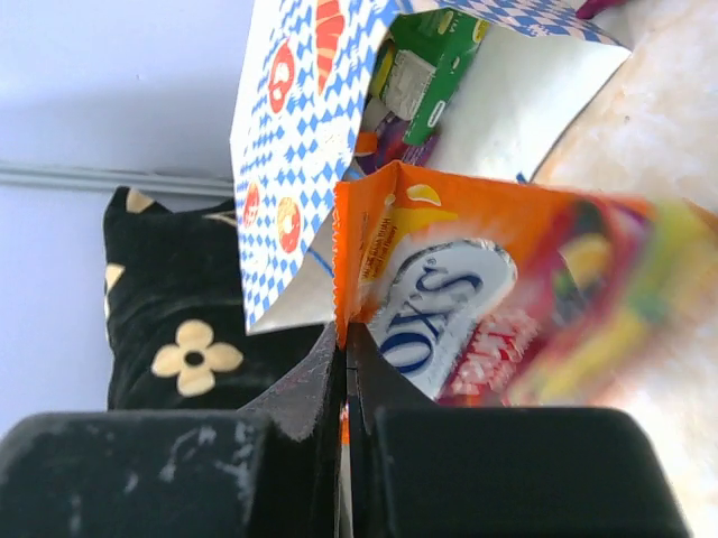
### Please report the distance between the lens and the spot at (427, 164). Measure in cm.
41.2 cm

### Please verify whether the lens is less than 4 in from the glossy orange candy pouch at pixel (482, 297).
No

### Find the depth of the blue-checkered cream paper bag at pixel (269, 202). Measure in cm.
35.4 cm

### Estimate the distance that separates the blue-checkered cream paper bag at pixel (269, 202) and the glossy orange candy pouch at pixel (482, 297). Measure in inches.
9.3 in

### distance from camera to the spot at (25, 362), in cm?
66.1 cm

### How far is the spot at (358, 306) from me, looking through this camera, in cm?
13.9 cm

